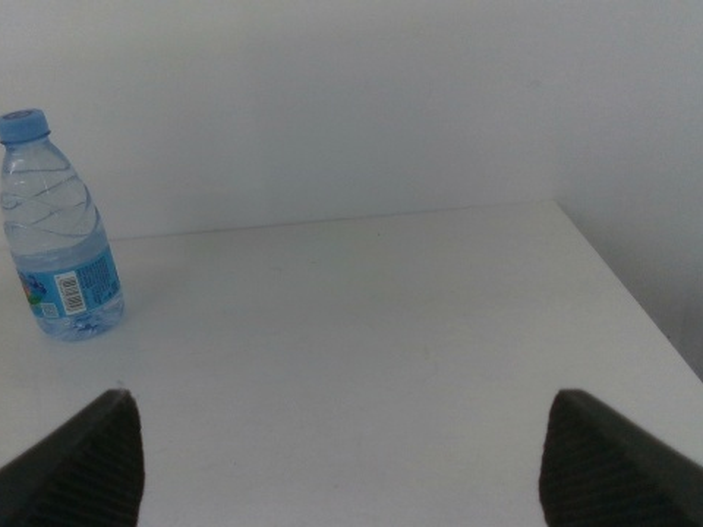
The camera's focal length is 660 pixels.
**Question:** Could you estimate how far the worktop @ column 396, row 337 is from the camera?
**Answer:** 46.9 cm

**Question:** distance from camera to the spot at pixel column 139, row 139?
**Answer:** 61.0 cm

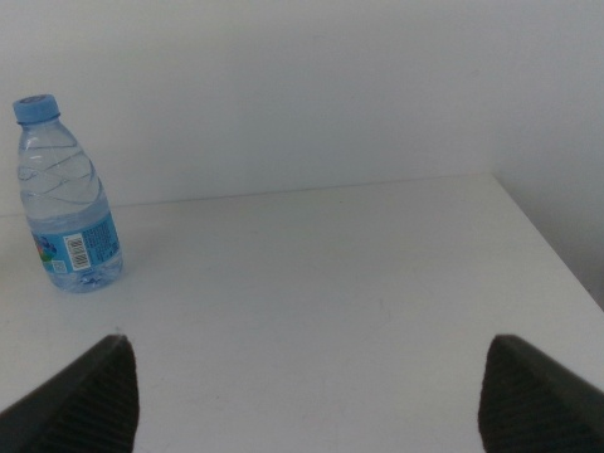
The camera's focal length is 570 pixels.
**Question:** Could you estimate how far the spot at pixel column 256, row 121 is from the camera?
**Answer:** 61.9 cm

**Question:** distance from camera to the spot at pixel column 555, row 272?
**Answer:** 47.0 cm

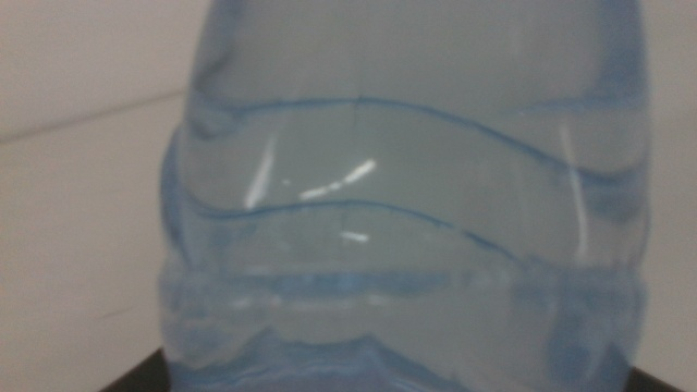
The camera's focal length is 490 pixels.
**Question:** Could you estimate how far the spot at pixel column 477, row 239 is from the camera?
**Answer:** 24.1 cm

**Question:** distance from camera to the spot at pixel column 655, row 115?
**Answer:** 28.1 cm

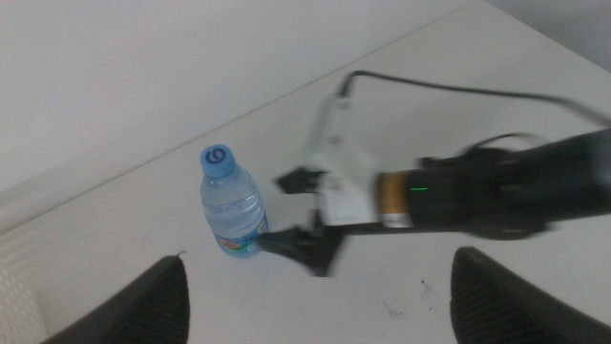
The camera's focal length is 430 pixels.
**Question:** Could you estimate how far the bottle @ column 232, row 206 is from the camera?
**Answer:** 43.4 cm

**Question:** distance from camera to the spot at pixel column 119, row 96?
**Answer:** 55.0 cm

